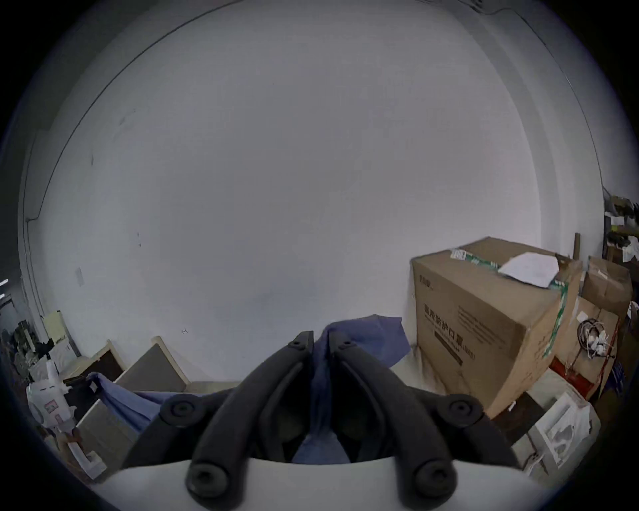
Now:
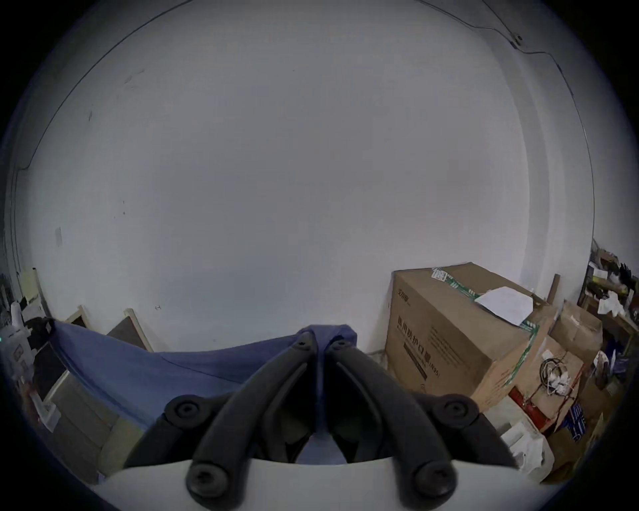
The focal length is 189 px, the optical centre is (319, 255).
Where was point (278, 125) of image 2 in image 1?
[269, 137]
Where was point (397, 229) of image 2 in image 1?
[406, 215]
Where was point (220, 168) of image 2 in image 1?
[222, 187]
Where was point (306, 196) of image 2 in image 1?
[309, 198]
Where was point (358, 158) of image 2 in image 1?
[352, 153]
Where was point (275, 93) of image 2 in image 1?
[260, 108]
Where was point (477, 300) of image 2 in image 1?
[501, 271]
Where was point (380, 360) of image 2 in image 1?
[413, 354]
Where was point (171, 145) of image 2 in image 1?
[173, 174]
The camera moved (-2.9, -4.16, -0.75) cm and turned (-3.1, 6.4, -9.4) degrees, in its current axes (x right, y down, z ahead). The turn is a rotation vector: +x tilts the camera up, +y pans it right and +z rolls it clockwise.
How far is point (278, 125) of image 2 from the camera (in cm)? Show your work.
In image 1: (269, 137)
Lens distortion: too large to triangulate
Estimated depth ~ 62.8 cm
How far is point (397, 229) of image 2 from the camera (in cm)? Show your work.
In image 1: (406, 215)
Lens distortion: too large to triangulate
Estimated depth ~ 80.0 cm
